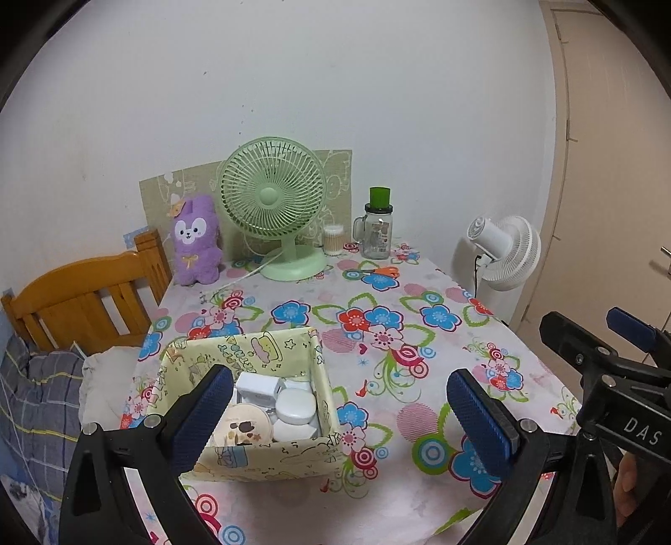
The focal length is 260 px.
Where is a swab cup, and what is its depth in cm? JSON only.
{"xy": [334, 240], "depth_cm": 69.0}
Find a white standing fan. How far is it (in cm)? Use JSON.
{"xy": [503, 252], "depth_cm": 75.4}
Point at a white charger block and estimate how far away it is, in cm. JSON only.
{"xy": [256, 388], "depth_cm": 28.6}
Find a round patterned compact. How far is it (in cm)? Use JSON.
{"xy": [243, 428], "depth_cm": 24.8}
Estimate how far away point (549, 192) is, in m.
0.923
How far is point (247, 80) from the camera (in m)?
0.453
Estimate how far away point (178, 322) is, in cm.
46.8
